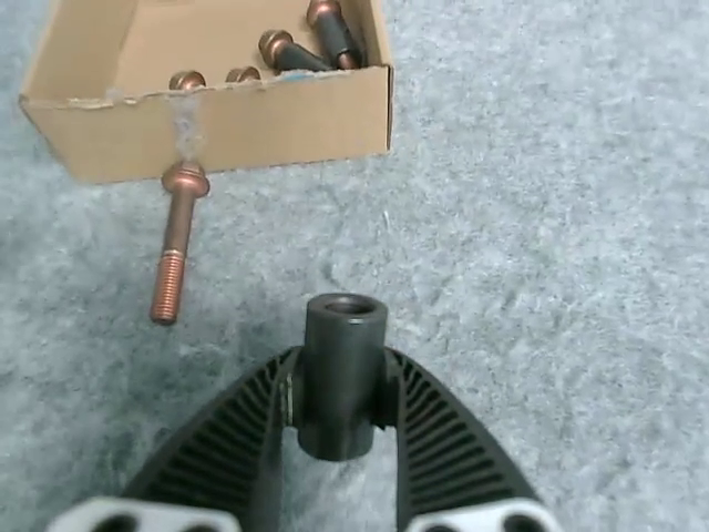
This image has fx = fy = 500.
I'd like the distance from the camera to the spot at [20, 453]. Measure in millimeters. Leave out the unit.

175

Can you see whether the spot at [689, 120] or the spot at [381, 24] is farther from the camera?

spot at [689, 120]

I want to know how far the spot at [419, 181] is from the spot at [424, 193]. Measure in millimeters. Leave out the unit.

8

